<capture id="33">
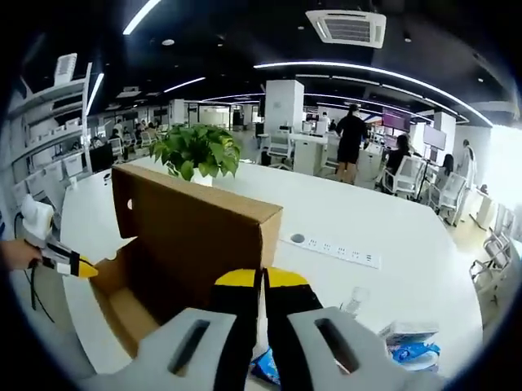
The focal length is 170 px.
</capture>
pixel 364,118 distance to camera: 16 ft
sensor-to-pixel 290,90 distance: 15 ft
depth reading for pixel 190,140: 2 ft
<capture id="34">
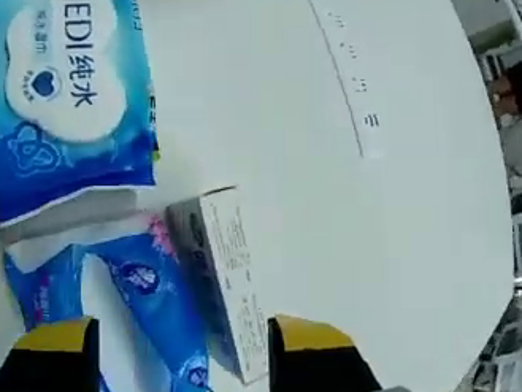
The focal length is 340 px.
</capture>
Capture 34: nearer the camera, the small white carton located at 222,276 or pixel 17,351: pixel 17,351
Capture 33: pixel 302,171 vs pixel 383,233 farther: pixel 302,171
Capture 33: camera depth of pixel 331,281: 1 ft
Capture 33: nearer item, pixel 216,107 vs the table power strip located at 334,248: the table power strip located at 334,248
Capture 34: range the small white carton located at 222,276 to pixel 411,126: 1 ft
